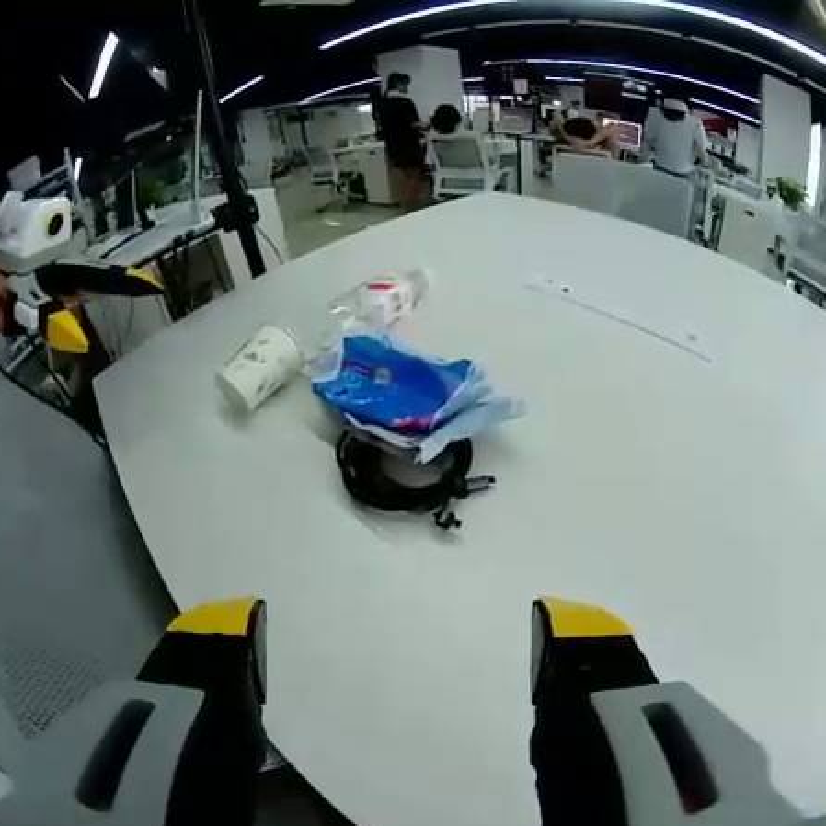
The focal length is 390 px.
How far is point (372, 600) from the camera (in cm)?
23.8
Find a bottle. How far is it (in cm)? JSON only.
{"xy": [385, 298], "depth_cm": 43.6}
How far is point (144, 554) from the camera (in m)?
0.308
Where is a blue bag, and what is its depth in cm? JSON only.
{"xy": [398, 387], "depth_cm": 32.3}
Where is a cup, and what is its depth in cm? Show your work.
Location: (260, 367)
Edges: (225, 398), (295, 338)
Apparent size = √((295 − 225)² + (398 − 338)²) = 92 px
True size ≈ 9.4 cm
Depth = focal length × true size ÷ apparent size = 390 × 9.4 ÷ 92 = 39.8 cm
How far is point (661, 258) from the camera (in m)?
0.590
